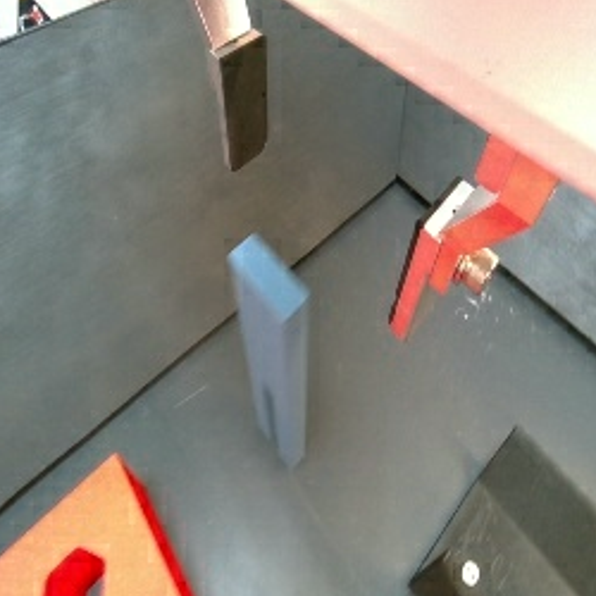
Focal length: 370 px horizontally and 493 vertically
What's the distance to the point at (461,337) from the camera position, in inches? 13.1 inches
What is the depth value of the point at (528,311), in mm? 346 millimetres
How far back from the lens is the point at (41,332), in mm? 267 millimetres
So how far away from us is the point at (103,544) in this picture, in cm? 21.1 centimetres
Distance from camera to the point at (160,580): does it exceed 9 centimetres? Yes
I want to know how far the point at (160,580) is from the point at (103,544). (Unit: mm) 38 millimetres
